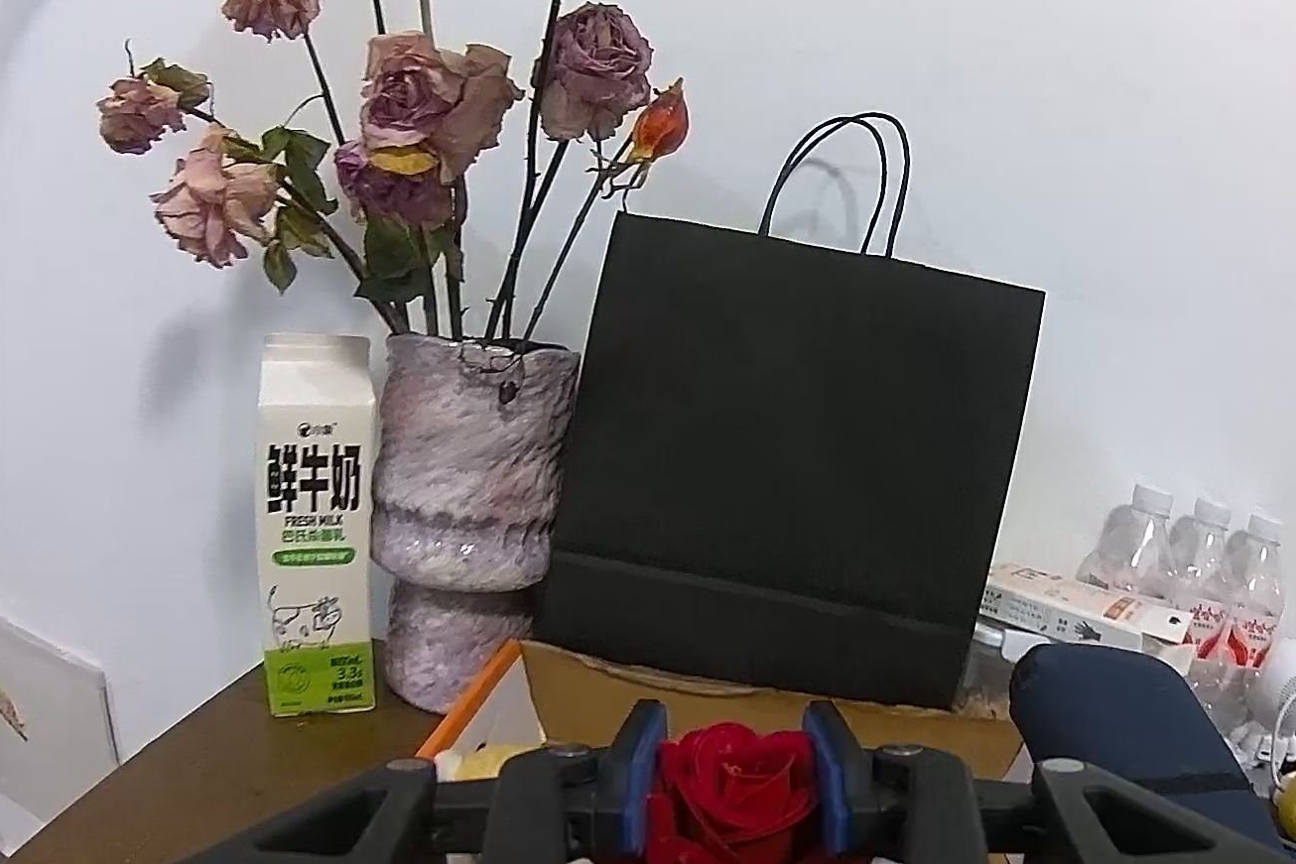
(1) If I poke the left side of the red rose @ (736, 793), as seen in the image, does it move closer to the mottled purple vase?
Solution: No.
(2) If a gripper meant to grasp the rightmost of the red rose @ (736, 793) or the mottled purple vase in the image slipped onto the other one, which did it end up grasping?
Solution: The mottled purple vase.
